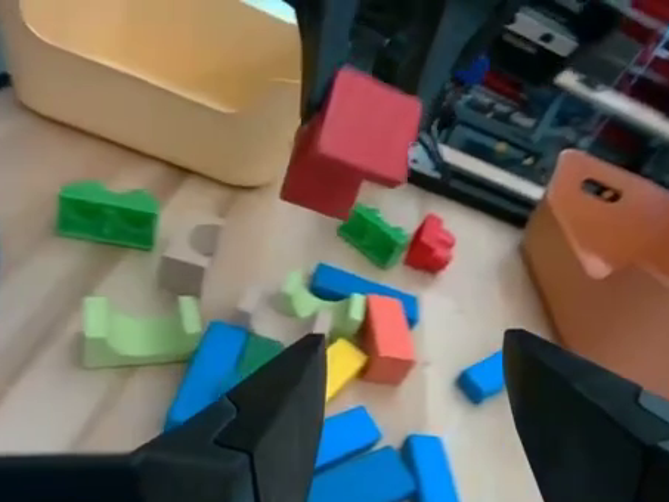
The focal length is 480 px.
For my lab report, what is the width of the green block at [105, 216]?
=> For the green block at [105, 216], the width is 0.036 m.
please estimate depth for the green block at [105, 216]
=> From the viewpoint of this photo, the green block at [105, 216] is 0.327 m away.
